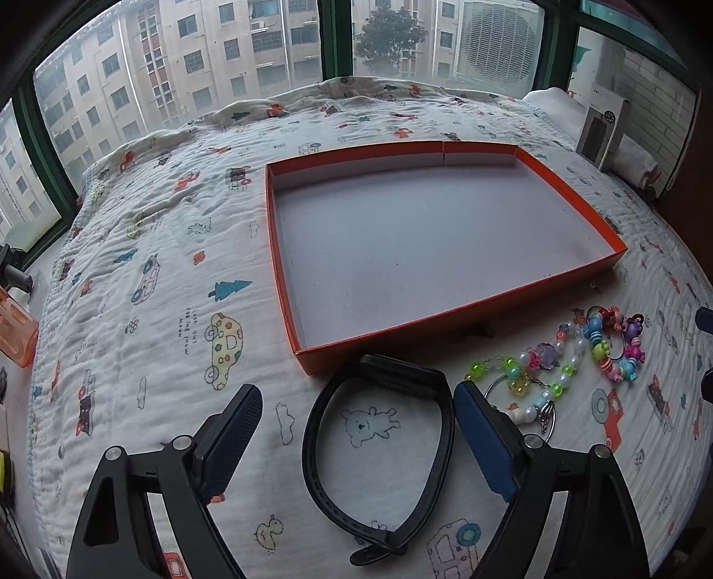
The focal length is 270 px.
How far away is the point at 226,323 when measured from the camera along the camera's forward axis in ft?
0.52

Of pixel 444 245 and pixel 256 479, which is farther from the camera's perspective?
pixel 444 245

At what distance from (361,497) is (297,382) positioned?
0.222 feet

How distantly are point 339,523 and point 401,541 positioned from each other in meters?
0.03

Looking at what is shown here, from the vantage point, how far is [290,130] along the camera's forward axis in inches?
12.65

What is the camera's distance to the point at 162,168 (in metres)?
0.29

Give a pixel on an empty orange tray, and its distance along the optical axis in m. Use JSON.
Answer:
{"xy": [550, 200], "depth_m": 0.233}

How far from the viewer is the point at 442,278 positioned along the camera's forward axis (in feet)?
0.57

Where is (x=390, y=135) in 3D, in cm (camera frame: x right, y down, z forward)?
(4.3, -22.6, 30.2)

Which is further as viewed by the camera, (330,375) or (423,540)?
(330,375)

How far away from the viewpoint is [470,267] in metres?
0.18

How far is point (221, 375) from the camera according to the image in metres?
0.14

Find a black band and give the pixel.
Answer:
(379, 365)

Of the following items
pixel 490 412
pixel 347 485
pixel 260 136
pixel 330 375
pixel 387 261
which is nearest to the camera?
pixel 490 412

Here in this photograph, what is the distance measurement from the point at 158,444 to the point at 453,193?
30.1 cm

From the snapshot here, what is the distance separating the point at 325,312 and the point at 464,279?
94mm

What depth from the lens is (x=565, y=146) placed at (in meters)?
0.35

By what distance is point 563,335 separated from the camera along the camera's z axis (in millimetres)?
141

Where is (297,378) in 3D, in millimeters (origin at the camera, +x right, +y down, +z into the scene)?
(-31, 36, 139)
